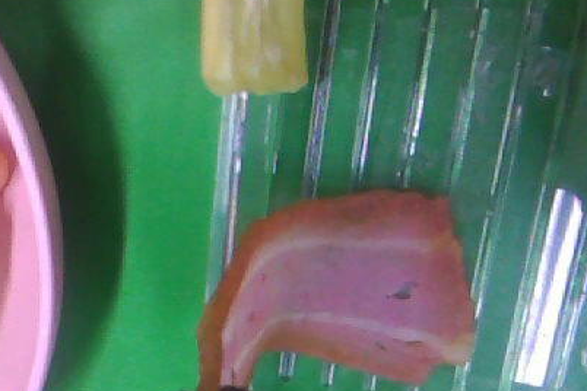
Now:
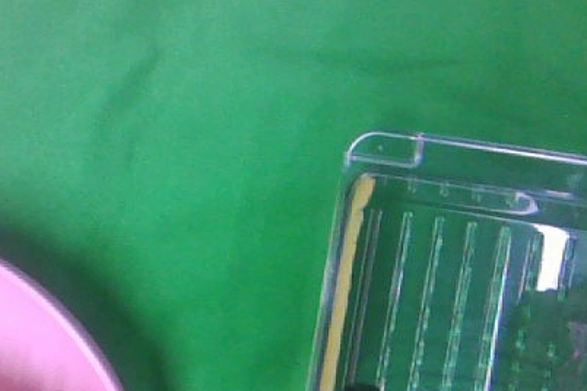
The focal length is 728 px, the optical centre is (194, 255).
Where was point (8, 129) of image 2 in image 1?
out of view
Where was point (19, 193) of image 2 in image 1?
out of view
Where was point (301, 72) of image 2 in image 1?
out of view
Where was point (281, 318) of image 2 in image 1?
out of view
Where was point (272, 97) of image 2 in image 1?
out of view
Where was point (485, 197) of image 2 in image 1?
out of view
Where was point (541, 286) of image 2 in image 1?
out of view
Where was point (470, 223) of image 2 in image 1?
out of view
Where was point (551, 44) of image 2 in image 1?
out of view
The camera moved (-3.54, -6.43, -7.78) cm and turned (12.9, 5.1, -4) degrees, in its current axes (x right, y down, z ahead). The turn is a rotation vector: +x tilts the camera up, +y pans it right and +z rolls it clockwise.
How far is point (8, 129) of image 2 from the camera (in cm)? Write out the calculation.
Match in image 1: out of view, so can't triangulate
Depth ≈ 27.0 cm
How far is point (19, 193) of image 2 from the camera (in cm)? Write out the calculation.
Match in image 1: out of view, so can't triangulate
Depth ≈ 27.1 cm
